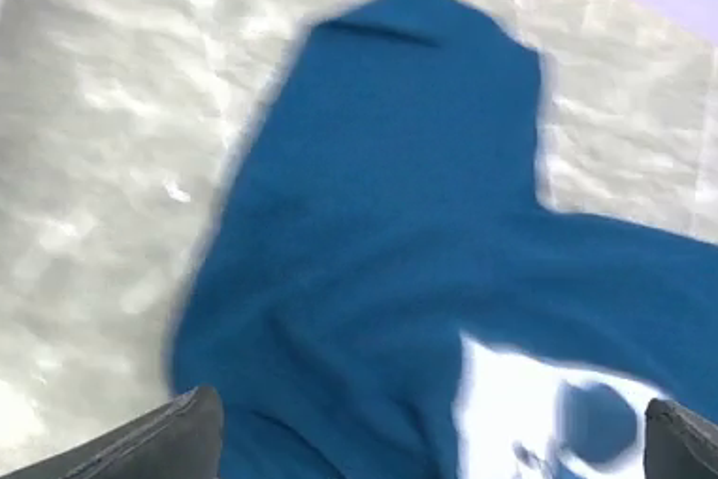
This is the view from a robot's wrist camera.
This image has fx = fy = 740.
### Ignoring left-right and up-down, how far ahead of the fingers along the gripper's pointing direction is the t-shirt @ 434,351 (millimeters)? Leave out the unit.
177

